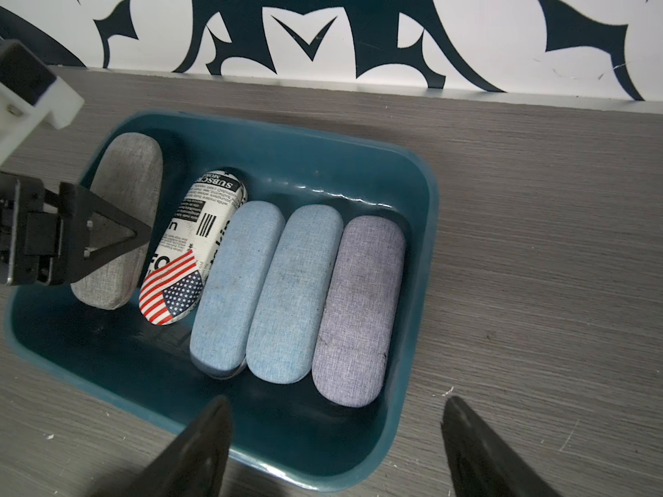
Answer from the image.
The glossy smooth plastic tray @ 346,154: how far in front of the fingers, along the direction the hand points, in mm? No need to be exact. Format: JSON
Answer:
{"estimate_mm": 211}
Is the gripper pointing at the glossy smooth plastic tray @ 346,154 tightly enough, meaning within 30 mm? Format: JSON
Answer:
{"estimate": false}
